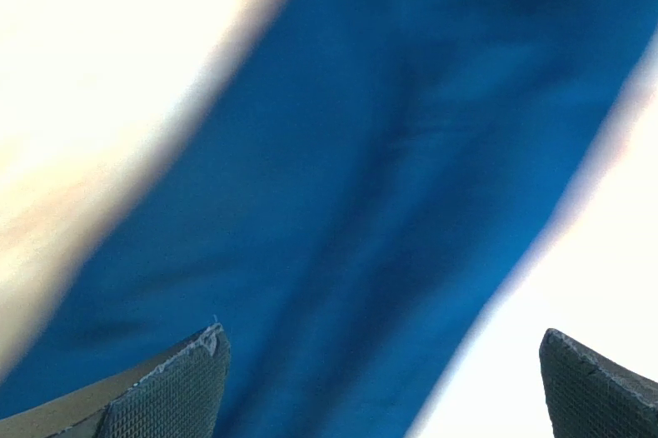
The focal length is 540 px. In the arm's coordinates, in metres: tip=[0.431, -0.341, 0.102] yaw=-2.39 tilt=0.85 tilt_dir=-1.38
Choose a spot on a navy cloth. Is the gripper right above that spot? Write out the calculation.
Navy cloth: pixel (333, 227)
Where the gripper would land: (276, 286)
Gap right in the image ≈ 0.026 m
Gap up in the image ≈ 0.022 m
Image right, in the arm's axes = (cos(yaw), sin(yaw)) = (cos(-2.39), sin(-2.39)) = (-0.731, -0.683)
Image up, in the arm's axes = (-sin(yaw), cos(yaw)) = (0.683, -0.731)
Move = gap right × image right + gap up × image up = 0.026 × (-0.731, -0.683) + 0.022 × (0.683, -0.731) = (-0.004, -0.034) m
Target = tip + move = (0.431, -0.341) + (-0.004, -0.034) = (0.427, -0.375) m
Length of the move = √((-0.004)² + (-0.034)²) = 0.034 m
Lined up (within 0.02 m)? 0.034 ≥ 0.02, so no
